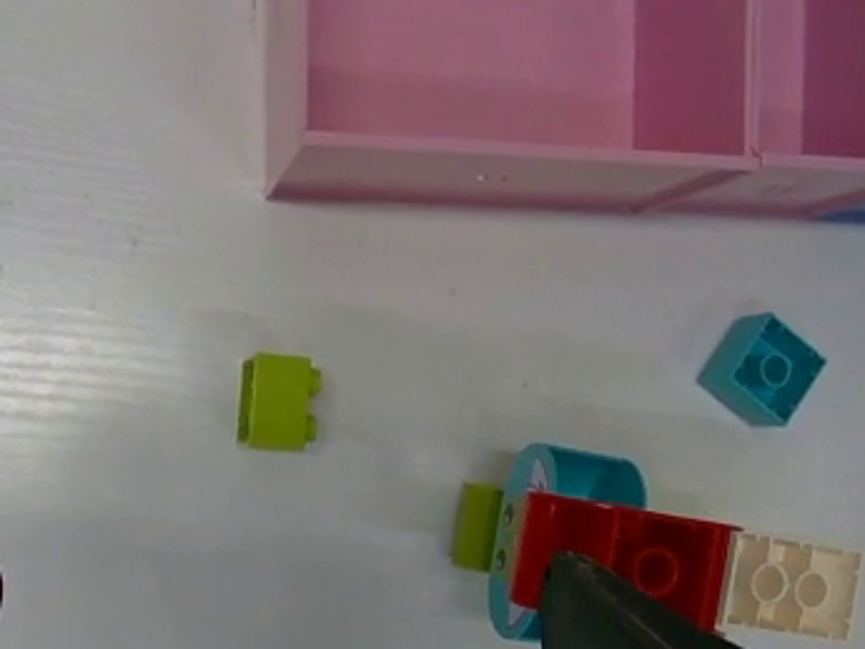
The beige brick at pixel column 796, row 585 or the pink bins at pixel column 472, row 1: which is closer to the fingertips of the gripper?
the beige brick

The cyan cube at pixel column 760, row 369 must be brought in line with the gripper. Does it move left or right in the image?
left

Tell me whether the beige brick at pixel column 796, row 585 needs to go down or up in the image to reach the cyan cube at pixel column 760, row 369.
up

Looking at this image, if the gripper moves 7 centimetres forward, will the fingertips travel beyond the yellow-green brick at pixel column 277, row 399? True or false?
false

